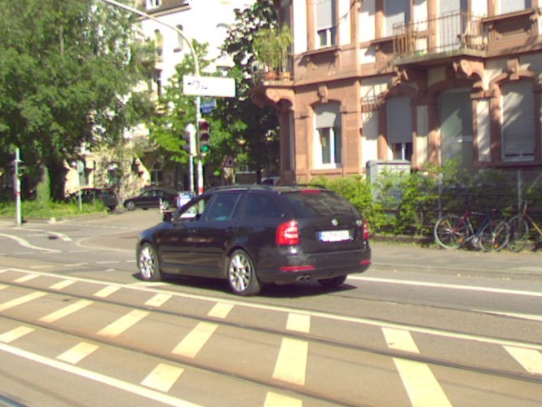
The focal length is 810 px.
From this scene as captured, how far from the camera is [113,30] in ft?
143

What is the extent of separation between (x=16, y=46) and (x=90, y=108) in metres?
5.15

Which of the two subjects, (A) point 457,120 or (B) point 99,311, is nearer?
(B) point 99,311

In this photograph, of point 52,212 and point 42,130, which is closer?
point 42,130

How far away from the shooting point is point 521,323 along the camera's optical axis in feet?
28.1

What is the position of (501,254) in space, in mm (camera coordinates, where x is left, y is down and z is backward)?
(-4452, 945, -15465)

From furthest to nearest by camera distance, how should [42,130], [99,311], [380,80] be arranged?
1. [42,130]
2. [380,80]
3. [99,311]

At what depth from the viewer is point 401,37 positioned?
22.4 metres

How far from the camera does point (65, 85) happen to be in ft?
129

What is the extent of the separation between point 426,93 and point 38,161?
77.9 ft

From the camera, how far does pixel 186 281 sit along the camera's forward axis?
475 inches

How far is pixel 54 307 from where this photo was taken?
38.0 ft

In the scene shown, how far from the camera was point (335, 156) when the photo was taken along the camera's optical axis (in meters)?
26.2

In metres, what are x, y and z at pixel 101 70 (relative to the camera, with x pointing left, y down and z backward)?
(8.18, -6.31, -39.96)

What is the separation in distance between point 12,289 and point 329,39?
15028mm

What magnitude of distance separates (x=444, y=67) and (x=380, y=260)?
1271 cm

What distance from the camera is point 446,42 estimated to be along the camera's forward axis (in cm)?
2236

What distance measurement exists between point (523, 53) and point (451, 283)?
31.5 ft

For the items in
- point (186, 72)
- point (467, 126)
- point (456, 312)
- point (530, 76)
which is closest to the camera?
point (456, 312)

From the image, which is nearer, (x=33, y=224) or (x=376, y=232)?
(x=376, y=232)

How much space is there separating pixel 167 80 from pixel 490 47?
160 feet

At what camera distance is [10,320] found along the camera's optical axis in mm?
10455

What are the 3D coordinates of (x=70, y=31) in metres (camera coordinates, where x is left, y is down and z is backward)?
(9.64, -8.10, -39.72)
